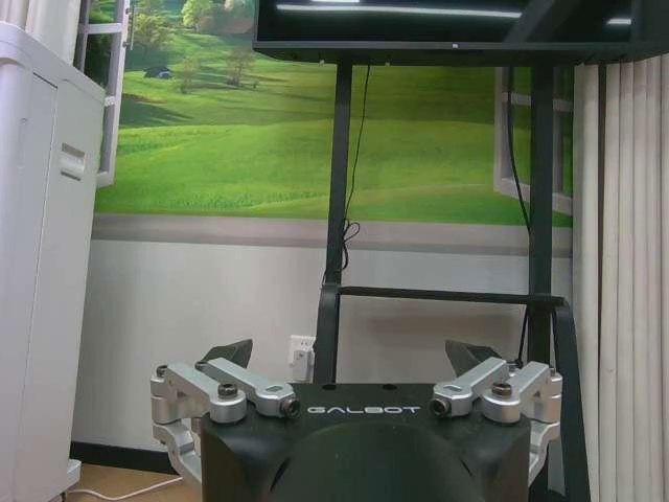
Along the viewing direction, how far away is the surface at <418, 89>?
Approximately 1.20 m.
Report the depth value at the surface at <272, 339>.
Approximately 1.20 m.
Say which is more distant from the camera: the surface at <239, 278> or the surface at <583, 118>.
The surface at <239, 278>.
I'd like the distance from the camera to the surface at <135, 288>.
Approximately 1.26 m.
